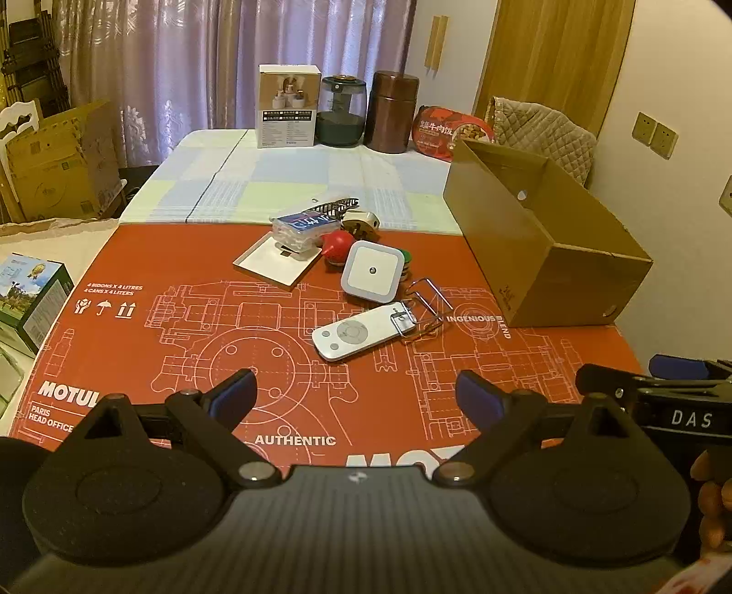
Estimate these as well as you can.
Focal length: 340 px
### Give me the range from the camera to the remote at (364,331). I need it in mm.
356 mm

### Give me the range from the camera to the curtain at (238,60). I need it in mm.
1259 mm

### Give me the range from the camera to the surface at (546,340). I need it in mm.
399 mm

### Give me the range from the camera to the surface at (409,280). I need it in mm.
454 mm

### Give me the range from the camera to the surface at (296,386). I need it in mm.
316 mm

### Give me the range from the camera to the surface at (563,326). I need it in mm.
421 mm

